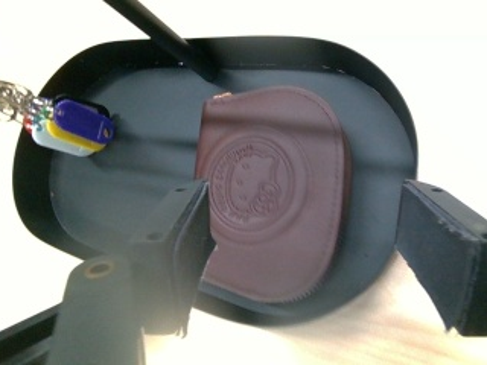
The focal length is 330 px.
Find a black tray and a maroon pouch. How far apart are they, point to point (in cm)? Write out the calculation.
Black tray: at (390, 114), depth ≈ 17.9 cm
Maroon pouch: at (276, 186), depth ≈ 16.6 cm
Offset across the image ≈ 7.3 cm
Depth offset = 17.9 − 16.6 = 1.3 cm
Distance = √(offset across the image² + depth offset²) = √(7.3² + 1.3²) = 7.4 cm
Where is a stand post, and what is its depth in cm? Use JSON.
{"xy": [155, 29], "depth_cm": 18.6}
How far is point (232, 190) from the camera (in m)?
0.18
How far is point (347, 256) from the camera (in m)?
0.17
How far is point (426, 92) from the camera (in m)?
0.17
